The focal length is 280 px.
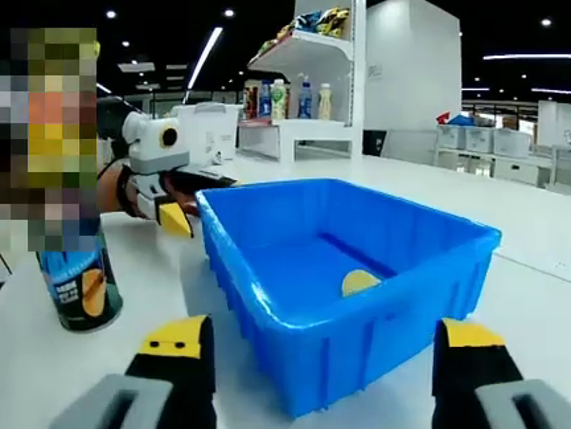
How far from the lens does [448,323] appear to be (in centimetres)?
8.7

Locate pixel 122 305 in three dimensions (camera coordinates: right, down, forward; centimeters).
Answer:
(-14.5, 8.0, 20.5)

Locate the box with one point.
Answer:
(349, 266)

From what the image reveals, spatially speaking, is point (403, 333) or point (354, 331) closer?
point (354, 331)

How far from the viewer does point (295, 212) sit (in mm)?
328

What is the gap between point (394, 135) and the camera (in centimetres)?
202.9

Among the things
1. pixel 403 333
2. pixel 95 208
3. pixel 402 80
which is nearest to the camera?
pixel 403 333

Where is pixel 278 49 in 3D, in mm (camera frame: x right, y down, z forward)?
(-57, -747, 1124)

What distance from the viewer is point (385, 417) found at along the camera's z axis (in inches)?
4.38

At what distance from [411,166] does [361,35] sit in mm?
643

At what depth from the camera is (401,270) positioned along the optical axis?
23.9cm

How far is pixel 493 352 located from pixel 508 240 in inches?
13.18

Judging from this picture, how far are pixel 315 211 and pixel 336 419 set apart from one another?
9.85 inches

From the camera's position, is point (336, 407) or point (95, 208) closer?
point (336, 407)

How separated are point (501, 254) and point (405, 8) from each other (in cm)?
311.0

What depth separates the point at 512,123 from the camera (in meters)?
4.09

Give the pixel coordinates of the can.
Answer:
(81, 286)

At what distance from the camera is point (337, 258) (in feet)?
0.95

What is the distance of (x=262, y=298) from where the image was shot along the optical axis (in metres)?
0.11
